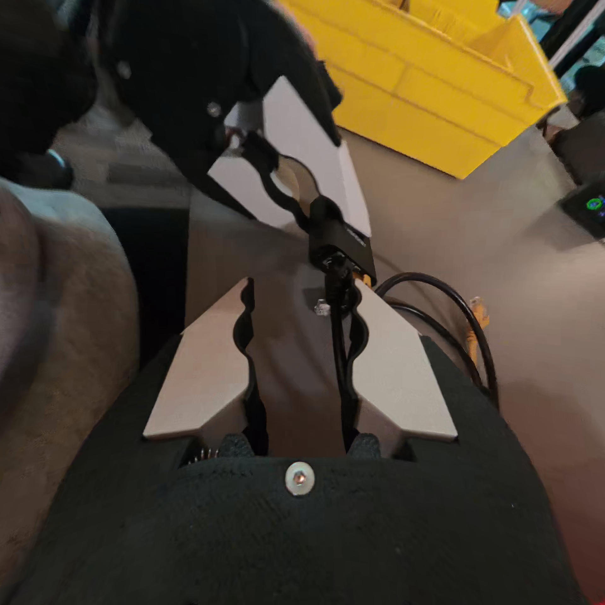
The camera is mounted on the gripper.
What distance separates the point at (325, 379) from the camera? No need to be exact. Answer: Approx. 18 centimetres.
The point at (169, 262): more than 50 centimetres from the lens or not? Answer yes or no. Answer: No.
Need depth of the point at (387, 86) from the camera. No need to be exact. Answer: Approx. 25 centimetres.
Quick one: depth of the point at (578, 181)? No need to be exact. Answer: Approx. 48 centimetres.
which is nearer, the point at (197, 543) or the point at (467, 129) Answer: The point at (197, 543).
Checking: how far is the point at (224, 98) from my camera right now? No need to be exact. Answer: Approx. 12 centimetres.
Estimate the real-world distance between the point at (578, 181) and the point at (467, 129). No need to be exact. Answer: Approx. 40 centimetres.
